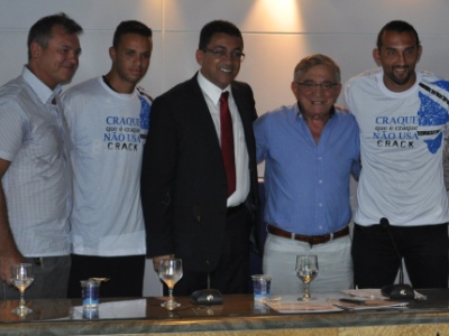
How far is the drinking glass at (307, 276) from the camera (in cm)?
367.8
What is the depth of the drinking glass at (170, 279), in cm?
351.2
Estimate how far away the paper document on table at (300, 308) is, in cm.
345.2
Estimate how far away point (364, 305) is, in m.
3.504
